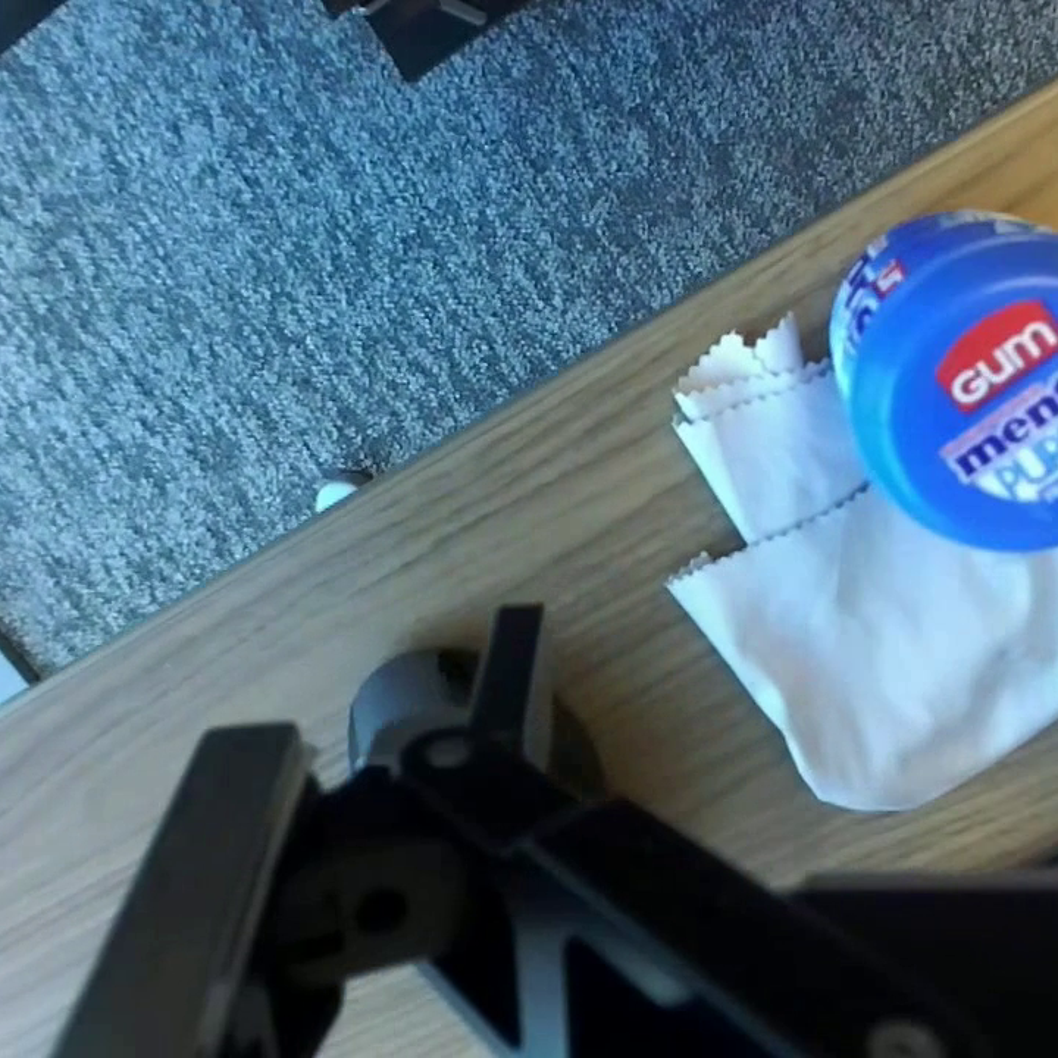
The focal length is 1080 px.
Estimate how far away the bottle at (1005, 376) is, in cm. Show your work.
Real size ≈ 5.4 cm
Edges: (965, 546), (1040, 230)
Apparent size = √((1040 − 965)² + (546 − 230)²) = 325 px
Depth = focal length × real size ÷ apparent size = 1080 × 5.4 ÷ 325 = 17.9 cm
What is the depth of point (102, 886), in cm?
37.1
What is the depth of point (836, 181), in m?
0.95
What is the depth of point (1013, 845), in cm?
31.7
